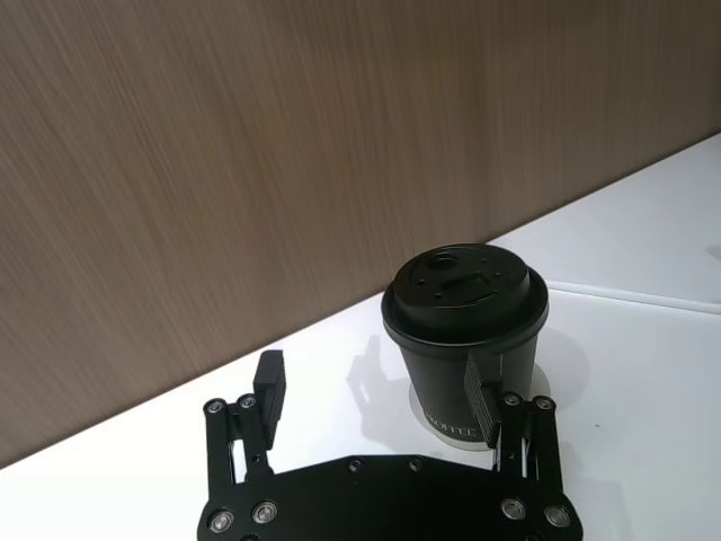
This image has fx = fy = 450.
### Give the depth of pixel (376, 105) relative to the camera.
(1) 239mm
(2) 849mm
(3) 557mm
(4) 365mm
4

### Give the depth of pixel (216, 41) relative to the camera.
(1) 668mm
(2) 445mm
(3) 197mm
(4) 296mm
4

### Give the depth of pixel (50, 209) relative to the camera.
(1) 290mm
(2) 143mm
1

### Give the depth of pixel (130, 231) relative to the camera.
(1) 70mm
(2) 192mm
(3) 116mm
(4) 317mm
4

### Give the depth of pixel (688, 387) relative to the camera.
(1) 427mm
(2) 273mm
2

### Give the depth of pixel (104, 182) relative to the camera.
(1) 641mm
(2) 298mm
2

